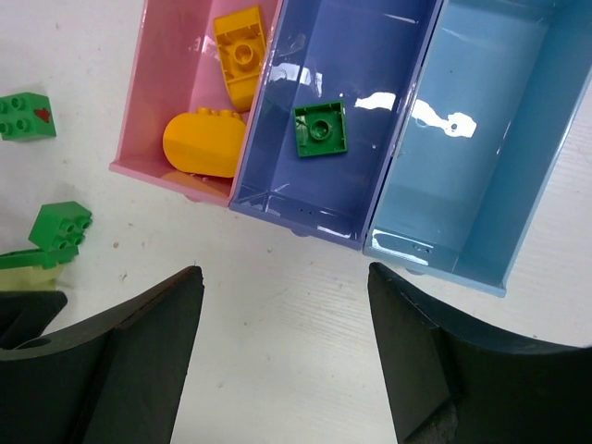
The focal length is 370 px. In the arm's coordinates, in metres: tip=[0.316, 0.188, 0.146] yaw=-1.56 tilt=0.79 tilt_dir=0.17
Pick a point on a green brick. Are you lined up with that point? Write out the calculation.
Green brick: at (25, 111)
Going straight down, the gripper lands at: (318, 234)
Error right in the image ≈ -0.218 m
Error up in the image ≈ 0.095 m
Image right, in the arm's axes = (cos(yaw), sin(yaw)) = (cos(-1.56), sin(-1.56)) = (0.011, -1.000)
Image up, in the arm's axes = (-sin(yaw), cos(yaw)) = (1.000, 0.011)
Move = error right × image right + error up × image up = -0.218 × (0.011, -1.000) + 0.095 × (1.000, 0.011) = (0.093, 0.219) m
New position = tip + move = (0.316, 0.188) + (0.093, 0.219) = (0.409, 0.407) m
Length of the move = √(0.093² + 0.219²) = 0.238 m
Lined up (within 0.02 m)? 0.238 ≥ 0.02, so no
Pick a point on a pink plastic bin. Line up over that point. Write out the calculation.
Pink plastic bin: at (178, 78)
Going straight down, the gripper lands at: (318, 234)
Error right in the image ≈ -0.088 m
Error up in the image ≈ 0.108 m
Image right, in the arm's axes = (cos(yaw), sin(yaw)) = (cos(-1.56), sin(-1.56)) = (0.011, -1.000)
Image up, in the arm's axes = (-sin(yaw), cos(yaw)) = (1.000, 0.011)
Move = error right × image right + error up × image up = -0.088 × (0.011, -1.000) + 0.108 × (1.000, 0.011) = (0.107, 0.089) m
New position = tip + move = (0.316, 0.188) + (0.107, 0.089) = (0.423, 0.277) m
Length of the move = √(0.107² + 0.089²) = 0.139 m
Lined up before the move (within 0.02 m)? 0.139 ≥ 0.02, so no
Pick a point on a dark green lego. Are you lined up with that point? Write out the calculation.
Dark green lego: at (319, 122)
Going straight down, the gripper lands at: (318, 234)
Error right in the image ≈ 0.004 m
Error up in the image ≈ 0.076 m
Image right, in the arm's axes = (cos(yaw), sin(yaw)) = (cos(-1.56), sin(-1.56)) = (0.011, -1.000)
Image up, in the arm's axes = (-sin(yaw), cos(yaw)) = (1.000, 0.011)
Move = error right × image right + error up × image up = 0.004 × (0.011, -1.000) + 0.076 × (1.000, 0.011) = (0.076, -0.003) m
New position = tip + move = (0.316, 0.188) + (0.076, -0.003) = (0.392, 0.185) m
Length of the move = √(0.076² + (-0.003)²) = 0.076 m
Lined up (within 0.02 m)? 0.076 ≥ 0.02, so no
